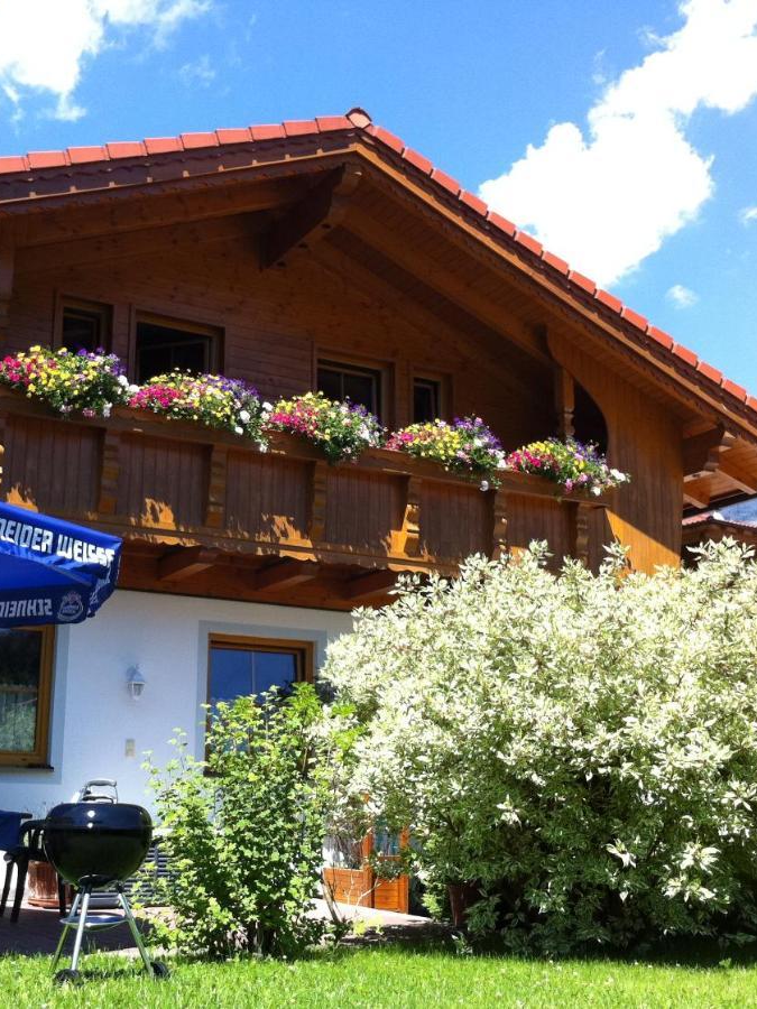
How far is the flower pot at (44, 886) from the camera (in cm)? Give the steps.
Edges: (42, 861), (42, 909)
Actual size ≈ 35.8 cm
Size in the image = 909 - 861 = 48 px
Focal length ≈ 1230 px
Distance from the camera = focal length × actual size / size in the image = 1230 × 35.8 / 48 = 917.4 cm
